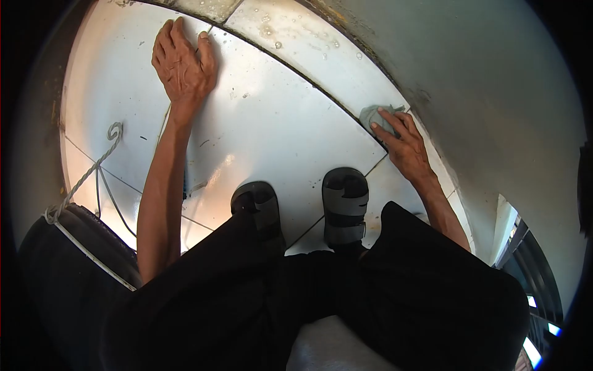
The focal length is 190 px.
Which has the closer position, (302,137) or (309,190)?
(302,137)

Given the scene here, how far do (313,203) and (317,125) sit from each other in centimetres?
17.4

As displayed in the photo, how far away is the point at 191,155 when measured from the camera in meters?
0.313

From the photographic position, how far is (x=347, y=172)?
1.192 ft

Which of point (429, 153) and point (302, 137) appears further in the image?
point (429, 153)

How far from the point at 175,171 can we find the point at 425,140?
20.54 inches

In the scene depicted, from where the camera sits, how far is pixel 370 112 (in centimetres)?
32.6

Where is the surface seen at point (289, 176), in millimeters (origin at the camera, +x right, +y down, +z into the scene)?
(-24, -27, 373)

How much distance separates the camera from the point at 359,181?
1.225 feet

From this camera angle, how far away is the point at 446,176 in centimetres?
47.2

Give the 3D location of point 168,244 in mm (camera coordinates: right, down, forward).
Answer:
(-176, 72, 200)

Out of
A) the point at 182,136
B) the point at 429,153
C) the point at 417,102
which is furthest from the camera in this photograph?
the point at 429,153

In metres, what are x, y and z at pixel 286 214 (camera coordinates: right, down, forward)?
(-0.036, 0.054, 0.431)

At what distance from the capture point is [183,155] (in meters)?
0.226

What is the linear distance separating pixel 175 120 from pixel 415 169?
0.398m

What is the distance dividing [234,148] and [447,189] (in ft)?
2.140

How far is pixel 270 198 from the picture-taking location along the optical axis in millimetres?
373

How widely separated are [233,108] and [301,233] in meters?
0.335

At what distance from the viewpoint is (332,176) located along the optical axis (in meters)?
0.362

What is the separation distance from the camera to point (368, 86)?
313 mm

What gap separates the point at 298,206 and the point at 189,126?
0.277m

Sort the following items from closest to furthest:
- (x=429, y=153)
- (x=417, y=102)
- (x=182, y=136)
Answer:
1. (x=182, y=136)
2. (x=417, y=102)
3. (x=429, y=153)
